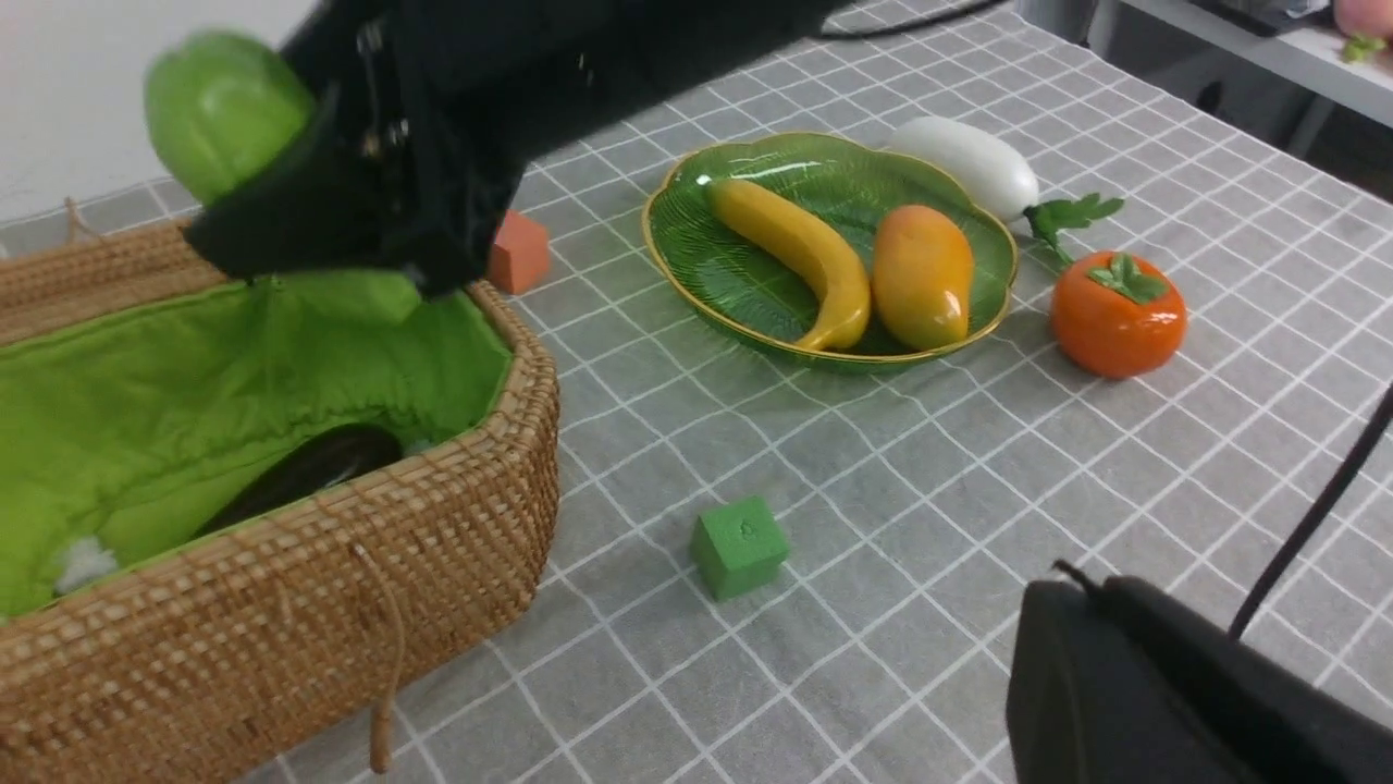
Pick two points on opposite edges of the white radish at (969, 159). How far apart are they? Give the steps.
True span ≈ 12.5 cm
Opposite edges: (909, 122), (1041, 204)
Span in the image = √((1041 - 909)² + (204 - 122)²) = 155 px
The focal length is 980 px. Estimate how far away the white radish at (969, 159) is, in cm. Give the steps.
Depth = focal length · true span / span in the image = 980 · 12.5 / 155 = 79.0 cm
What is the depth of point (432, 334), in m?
0.479
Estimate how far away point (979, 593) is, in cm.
52.9
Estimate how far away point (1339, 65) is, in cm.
107.5
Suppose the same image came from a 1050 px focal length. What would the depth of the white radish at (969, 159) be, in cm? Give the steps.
Depth = focal length · true span / span in the image = 1050 · 12.5 / 155 = 84.7 cm
